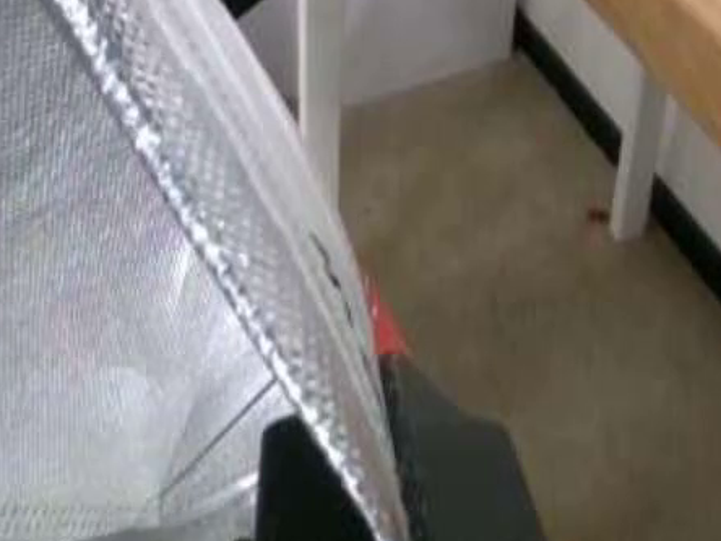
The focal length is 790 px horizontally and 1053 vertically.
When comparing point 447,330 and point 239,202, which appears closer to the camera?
point 239,202

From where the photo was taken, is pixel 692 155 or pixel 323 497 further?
pixel 692 155

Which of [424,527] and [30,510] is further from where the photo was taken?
[30,510]

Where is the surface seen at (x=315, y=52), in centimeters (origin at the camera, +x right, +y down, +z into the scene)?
(-5.5, -19.5, 97.7)

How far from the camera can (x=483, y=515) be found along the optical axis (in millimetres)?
106

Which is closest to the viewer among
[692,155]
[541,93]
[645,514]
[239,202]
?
[239,202]

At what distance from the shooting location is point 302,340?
9.7 centimetres

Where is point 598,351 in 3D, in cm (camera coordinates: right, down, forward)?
(34.3, 9.0, 117.0)

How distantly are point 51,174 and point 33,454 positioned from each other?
0.051 meters

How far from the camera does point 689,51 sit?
23.4 centimetres

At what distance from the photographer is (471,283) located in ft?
4.145

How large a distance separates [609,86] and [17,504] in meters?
1.388

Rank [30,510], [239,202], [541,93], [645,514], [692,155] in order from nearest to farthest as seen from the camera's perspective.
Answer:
[239,202]
[30,510]
[645,514]
[692,155]
[541,93]

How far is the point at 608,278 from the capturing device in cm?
125.9

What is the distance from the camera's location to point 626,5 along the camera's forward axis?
0.849 feet

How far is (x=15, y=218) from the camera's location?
0.457 ft

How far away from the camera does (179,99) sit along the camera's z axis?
0.317 ft

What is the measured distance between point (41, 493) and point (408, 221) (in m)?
1.206

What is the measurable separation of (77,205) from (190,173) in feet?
0.192

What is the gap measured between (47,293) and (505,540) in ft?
0.315

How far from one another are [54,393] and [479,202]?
1.251 m

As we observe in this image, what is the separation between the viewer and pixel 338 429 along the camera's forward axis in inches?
3.81

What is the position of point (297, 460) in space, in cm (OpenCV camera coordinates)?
(-0.9, 2.0, 11.0)
